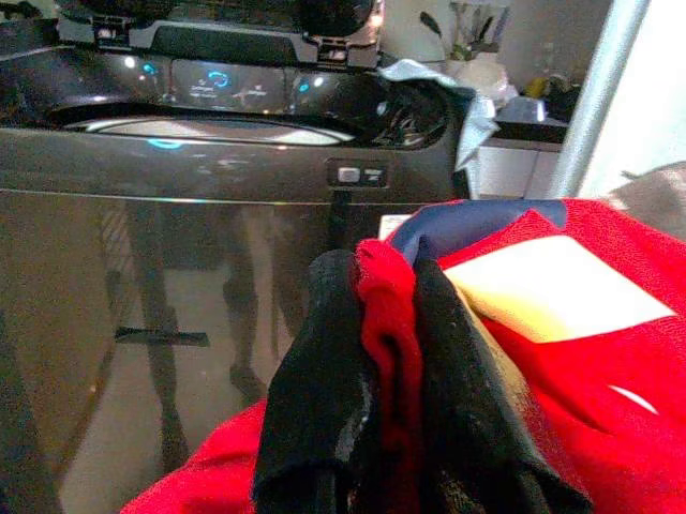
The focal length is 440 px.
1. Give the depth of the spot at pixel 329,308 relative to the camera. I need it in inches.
Around 2.6 inches.
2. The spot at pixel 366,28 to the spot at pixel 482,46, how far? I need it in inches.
Approximately 30.2 inches.
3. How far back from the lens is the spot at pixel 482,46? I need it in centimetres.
Estimated at 127.3 centimetres.
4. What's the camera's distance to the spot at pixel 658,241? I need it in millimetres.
106 millimetres from the camera.
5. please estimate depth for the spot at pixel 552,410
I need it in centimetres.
It's roughly 8.8 centimetres from the lens.
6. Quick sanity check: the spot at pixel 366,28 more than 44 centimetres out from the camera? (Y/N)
Y
